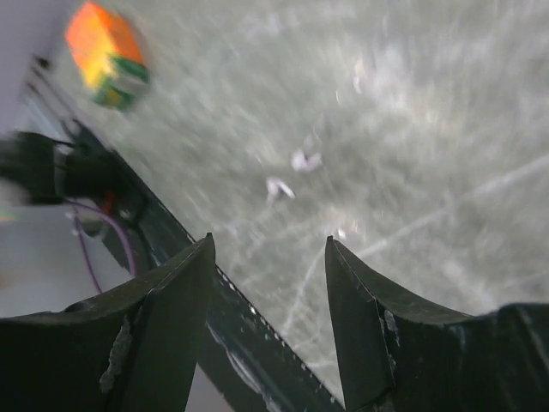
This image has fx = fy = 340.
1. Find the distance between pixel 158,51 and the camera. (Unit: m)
About 0.453 metres
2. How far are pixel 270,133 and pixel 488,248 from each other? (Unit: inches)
About 9.1 inches
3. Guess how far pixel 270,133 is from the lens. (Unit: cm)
About 36.6 centimetres
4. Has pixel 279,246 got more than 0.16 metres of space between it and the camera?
Yep
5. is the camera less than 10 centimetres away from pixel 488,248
Nope
